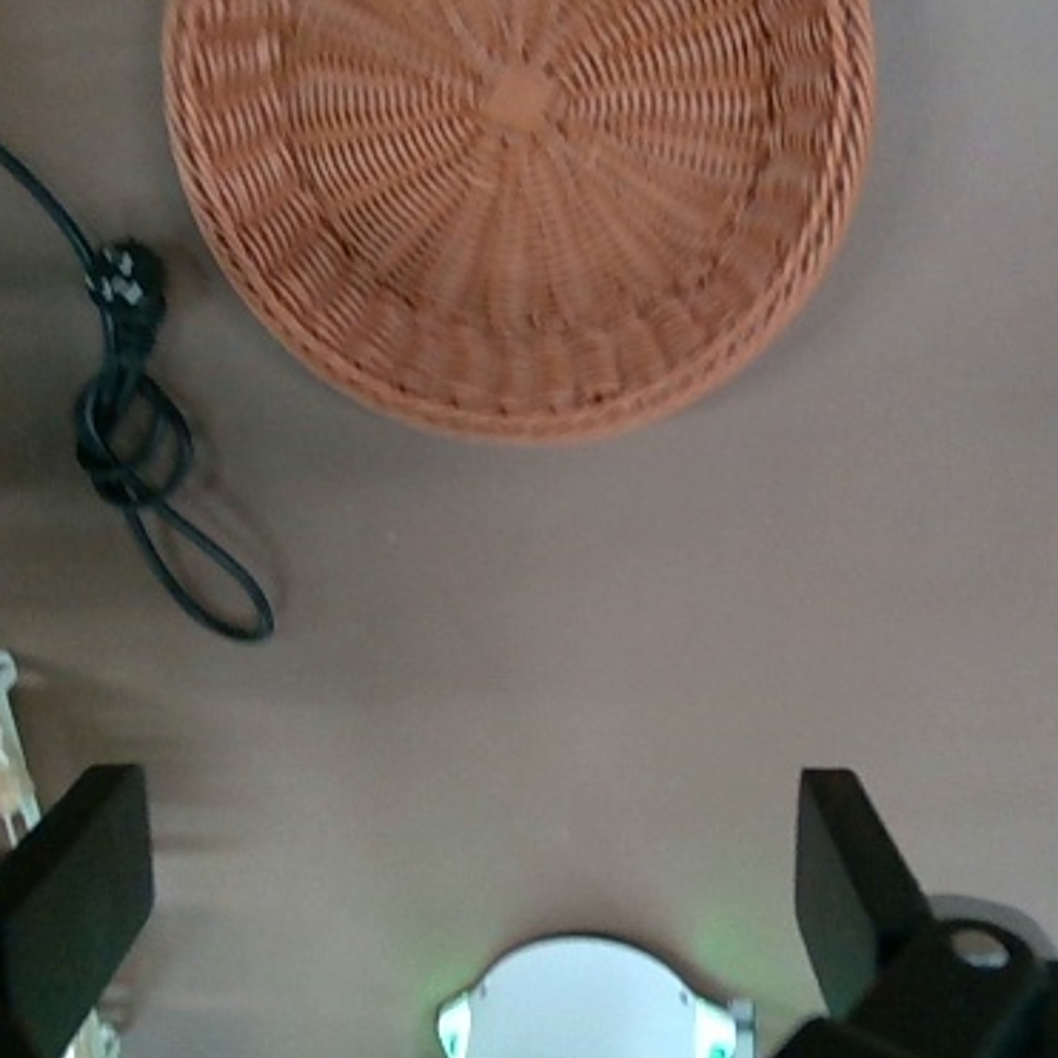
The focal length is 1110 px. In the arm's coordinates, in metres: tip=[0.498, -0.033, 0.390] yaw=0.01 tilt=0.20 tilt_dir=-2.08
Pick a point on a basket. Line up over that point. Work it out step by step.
Basket: pixel (520, 78)
Going straight down, the gripper lands at: (614, 273)
Offset right in the image ≈ -0.040 m
Offset up in the image ≈ 0.087 m
Image right, in the arm's axes = (cos(yaw), sin(yaw)) = (cos(0.01), sin(0.01)) = (1.000, 0.010)
Image up, in the arm's axes = (-sin(yaw), cos(yaw)) = (-0.010, 1.000)
Move = offset right × image right + offset up × image up = -0.040 × (1.000, 0.010) + 0.087 × (-0.010, 1.000) = (-0.041, 0.087) m
Goal = tip + move = (0.498, -0.033) + (-0.041, 0.087) = (0.457, 0.054) m
Distance to move = √((-0.041)² + 0.087²) = 0.096 m
Already lined up (within 0.02 m)? 0.096 ≥ 0.02, so no
